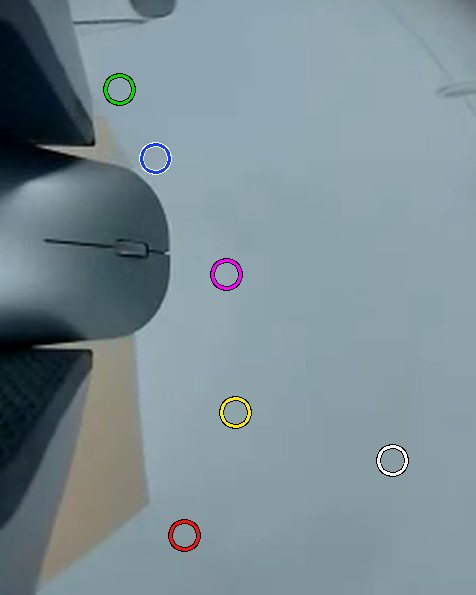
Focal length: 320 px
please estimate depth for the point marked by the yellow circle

Around 32.0 inches.

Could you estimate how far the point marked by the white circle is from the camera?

Around 29.4 inches.

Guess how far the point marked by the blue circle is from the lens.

Around 41.2 inches.

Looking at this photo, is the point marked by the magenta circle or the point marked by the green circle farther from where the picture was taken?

The point marked by the green circle.

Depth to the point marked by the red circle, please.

Around 29.2 inches.

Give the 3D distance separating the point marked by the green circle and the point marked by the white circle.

Around 63.9 inches.

